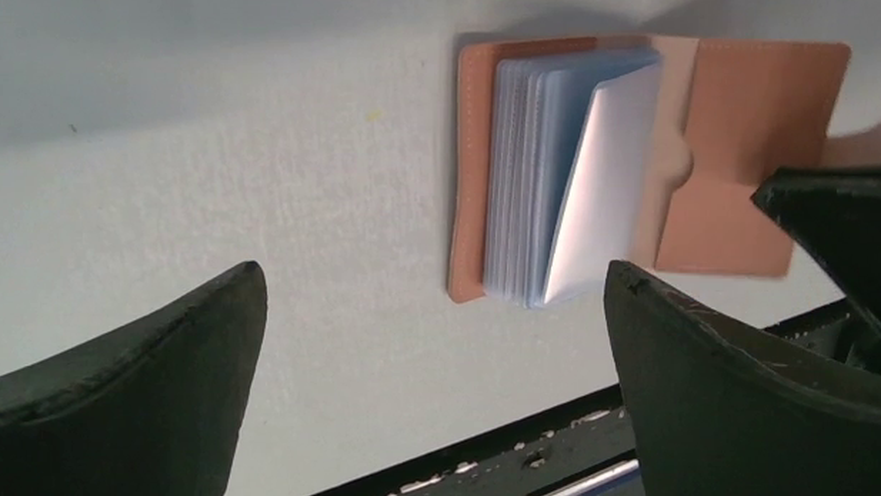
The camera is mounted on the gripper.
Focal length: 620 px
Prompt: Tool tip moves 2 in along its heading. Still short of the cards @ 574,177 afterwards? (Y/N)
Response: Y.

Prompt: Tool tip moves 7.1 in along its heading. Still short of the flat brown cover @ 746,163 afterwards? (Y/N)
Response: N.

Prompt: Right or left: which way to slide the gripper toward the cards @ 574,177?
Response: right

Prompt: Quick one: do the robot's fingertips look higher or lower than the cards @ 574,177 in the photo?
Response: Lower.

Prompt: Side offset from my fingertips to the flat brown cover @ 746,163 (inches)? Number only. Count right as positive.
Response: 5.0

